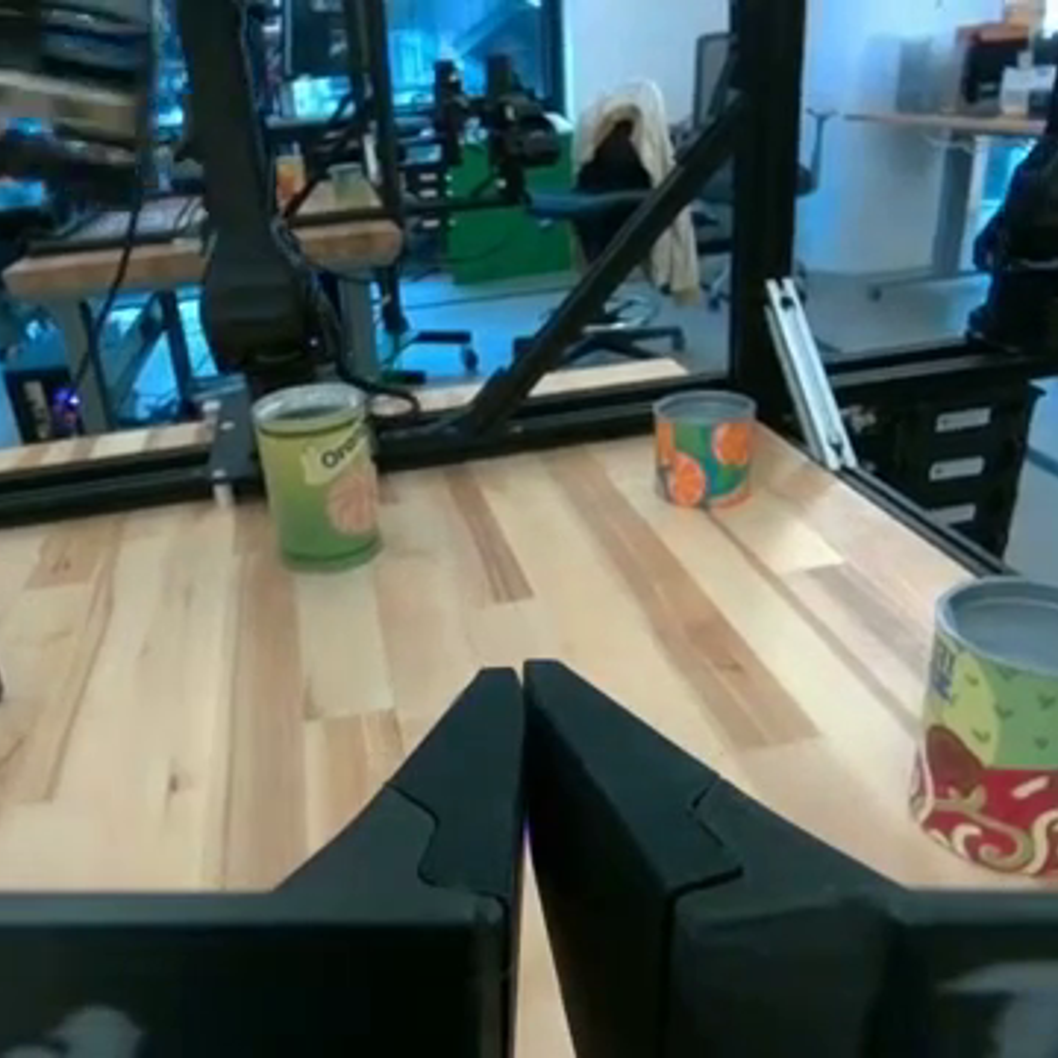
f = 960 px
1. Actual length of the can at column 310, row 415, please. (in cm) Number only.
11.4
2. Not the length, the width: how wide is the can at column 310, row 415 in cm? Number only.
6.6
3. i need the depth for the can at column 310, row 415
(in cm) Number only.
57.2
